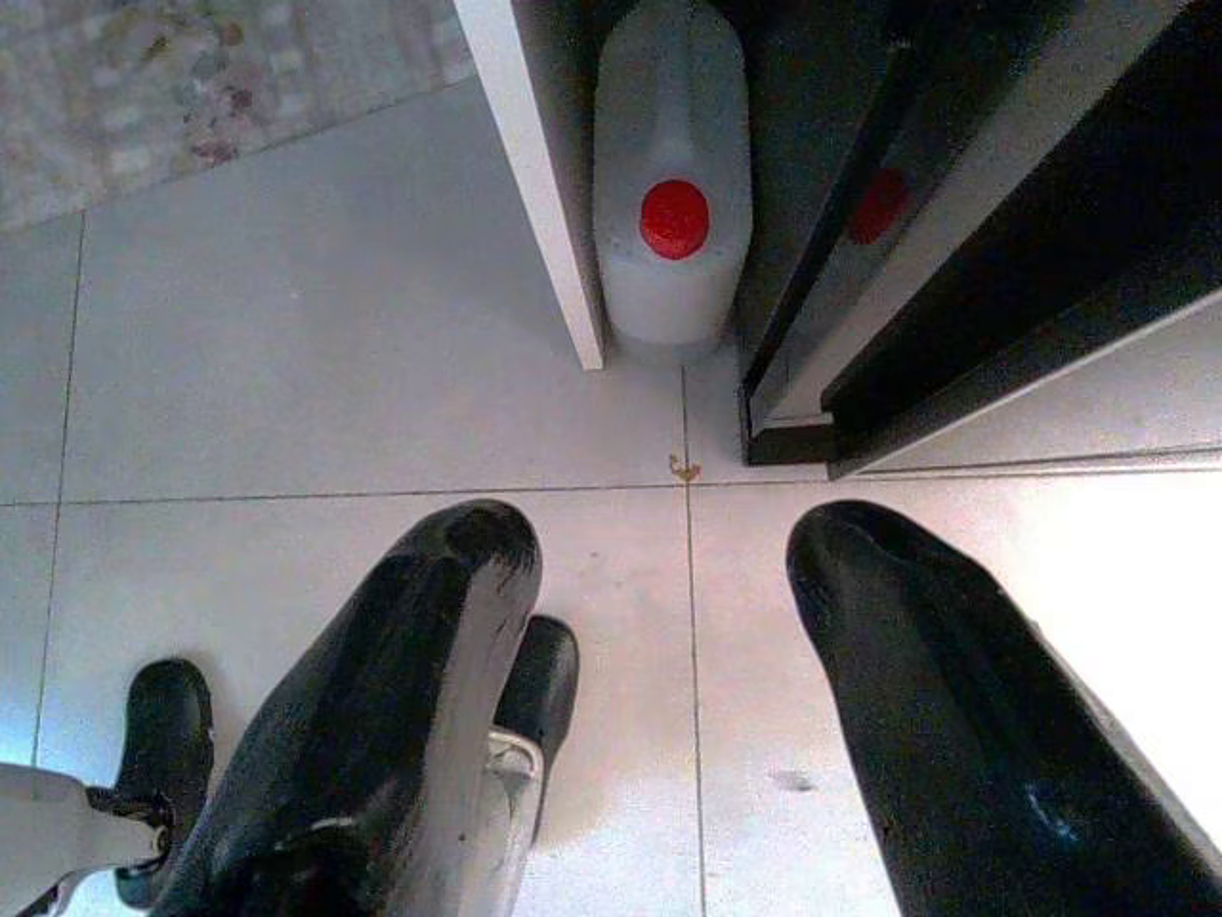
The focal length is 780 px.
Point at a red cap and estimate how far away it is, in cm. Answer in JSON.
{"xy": [673, 209], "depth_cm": 47.2}
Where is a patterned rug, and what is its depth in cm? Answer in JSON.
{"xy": [125, 96], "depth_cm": 77.5}
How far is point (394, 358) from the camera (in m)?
0.710
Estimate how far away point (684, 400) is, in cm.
68.4
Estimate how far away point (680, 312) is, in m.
0.545
